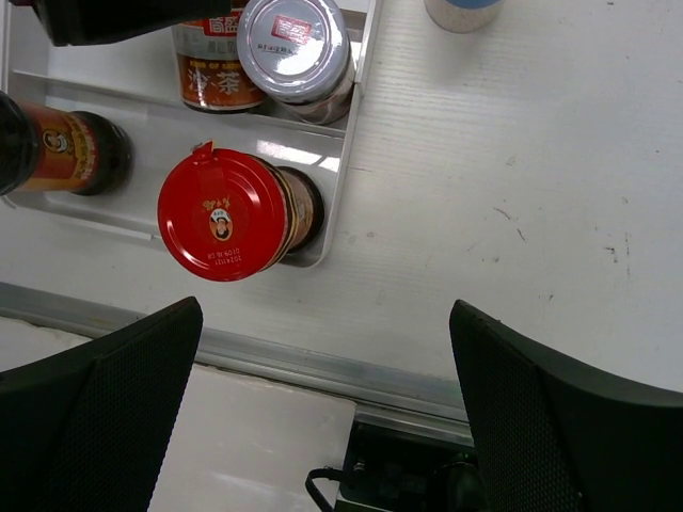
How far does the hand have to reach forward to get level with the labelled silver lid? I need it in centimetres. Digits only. 15.2
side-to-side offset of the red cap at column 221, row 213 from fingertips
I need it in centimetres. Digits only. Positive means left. 5.1
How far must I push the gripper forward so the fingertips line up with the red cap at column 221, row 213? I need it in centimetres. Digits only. 6.2
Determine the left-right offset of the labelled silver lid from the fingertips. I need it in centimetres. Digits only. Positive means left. 2.1
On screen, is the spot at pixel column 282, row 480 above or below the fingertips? below
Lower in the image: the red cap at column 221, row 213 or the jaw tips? the jaw tips
